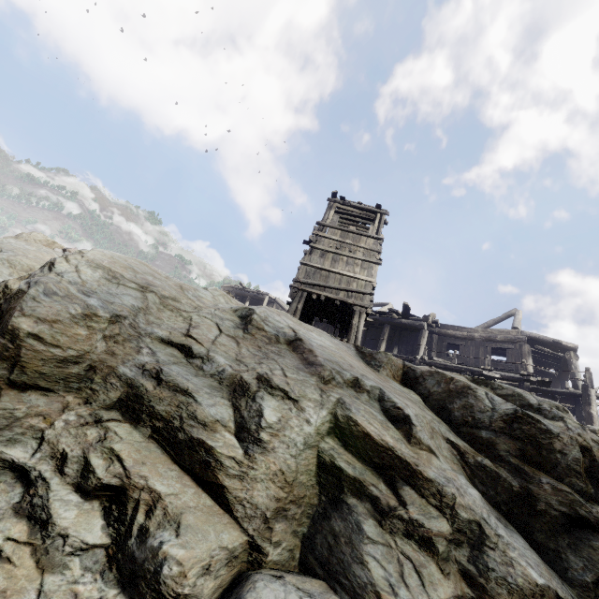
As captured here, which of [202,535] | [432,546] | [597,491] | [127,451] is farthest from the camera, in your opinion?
[597,491]

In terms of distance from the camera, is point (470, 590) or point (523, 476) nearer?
point (470, 590)

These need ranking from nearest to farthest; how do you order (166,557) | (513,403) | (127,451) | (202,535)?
1. (166,557)
2. (202,535)
3. (127,451)
4. (513,403)

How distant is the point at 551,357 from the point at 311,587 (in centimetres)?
2014

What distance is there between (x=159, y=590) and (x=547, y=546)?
574cm

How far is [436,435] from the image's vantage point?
552cm

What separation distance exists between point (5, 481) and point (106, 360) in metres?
1.50

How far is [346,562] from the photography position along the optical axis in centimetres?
357

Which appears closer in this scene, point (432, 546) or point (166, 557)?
point (166, 557)

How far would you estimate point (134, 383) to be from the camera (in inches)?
155

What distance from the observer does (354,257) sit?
14.4m

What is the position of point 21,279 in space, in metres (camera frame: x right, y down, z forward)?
(-4.18, -0.30, 4.52)

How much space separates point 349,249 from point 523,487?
11113 mm

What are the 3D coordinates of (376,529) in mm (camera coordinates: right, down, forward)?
(981, 2919, 3805)

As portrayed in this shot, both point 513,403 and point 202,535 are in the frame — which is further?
point 513,403

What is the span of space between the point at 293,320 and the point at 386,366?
2500 millimetres

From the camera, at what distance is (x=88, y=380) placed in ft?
12.7

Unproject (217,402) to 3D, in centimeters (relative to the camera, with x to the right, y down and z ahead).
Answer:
(-111, 140, 407)

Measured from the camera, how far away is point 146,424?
378 centimetres

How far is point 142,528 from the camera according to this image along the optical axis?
123 inches

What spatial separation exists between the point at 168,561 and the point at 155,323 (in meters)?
3.14

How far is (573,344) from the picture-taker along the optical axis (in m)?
15.6

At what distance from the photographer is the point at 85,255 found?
489 centimetres
